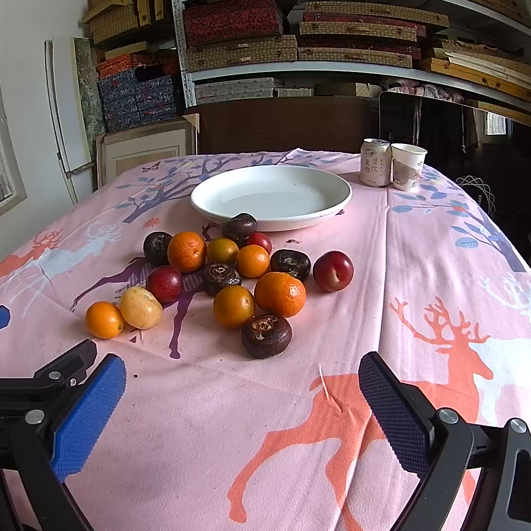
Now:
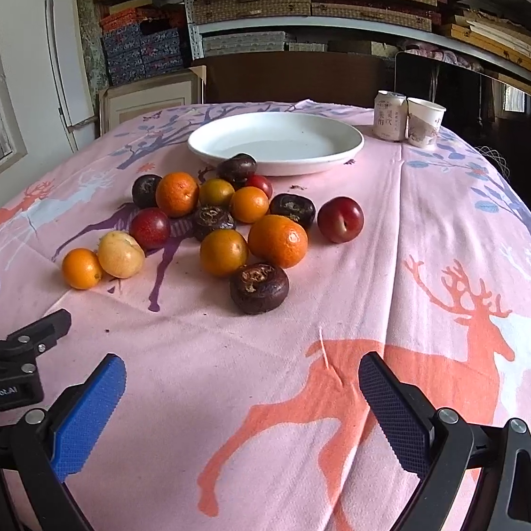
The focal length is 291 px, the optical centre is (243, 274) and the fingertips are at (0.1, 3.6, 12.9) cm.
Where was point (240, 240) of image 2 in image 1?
[247, 294]
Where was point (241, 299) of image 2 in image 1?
[252, 346]
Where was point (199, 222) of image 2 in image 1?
[209, 278]
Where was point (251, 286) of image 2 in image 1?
[261, 335]
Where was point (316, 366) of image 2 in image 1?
[318, 398]
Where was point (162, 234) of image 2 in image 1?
[176, 290]
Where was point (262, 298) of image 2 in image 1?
[270, 344]
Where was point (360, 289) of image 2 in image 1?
[352, 331]
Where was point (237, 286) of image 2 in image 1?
[248, 335]
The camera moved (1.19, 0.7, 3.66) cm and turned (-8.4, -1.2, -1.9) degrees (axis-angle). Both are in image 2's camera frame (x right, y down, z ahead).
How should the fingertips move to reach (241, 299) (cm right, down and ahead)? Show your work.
Match in image 1: (252, 346)
Lens distortion: small
With the camera's turn undone = (252, 346) rotated by (8.4, 1.2, 1.9) degrees = (256, 302)
Disparity in x = 256 - 241 = 15 px
Pixels from centre = 256 - 243 = 13 px
Depth = (focal length × move right - pixels from centre × move ahead) / disparity = (291 × 1.19 - 13 × 3.66) / 15 = (346.29 - 47.58) / 15 = 298.71 / 15 = 19.9 cm
Right of the camera = (x - centre x) × depth / focal length = (241 - 243) × 19.9 / 291 = -0.1 cm
Down from the camera = (y - centre y) × depth / focal length = (299 - 274) × 19.9 / 291 = 1.7 cm
Offset = (right, down, depth) - fingertips = (-0.1, 1.7, 19.9) - (0.1, 3.6, 12.9) = (-0.2, -1.9, 7.0) cm
Would the fingertips close on that exact spot? no
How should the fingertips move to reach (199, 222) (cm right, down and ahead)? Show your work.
Match in image 1: (209, 278)
Lens distortion: too large to triangulate
Depth ≈ 25.5 cm
Right of the camera ≈ -4.0 cm
Down from the camera ≈ -4.6 cm
Offset = (right, down, depth) - fingertips = (-4.0, -4.6, 25.5) - (0.1, 3.6, 12.9) = (-4.1, -8.2, 12.6) cm
Would the fingertips close on that exact spot? no
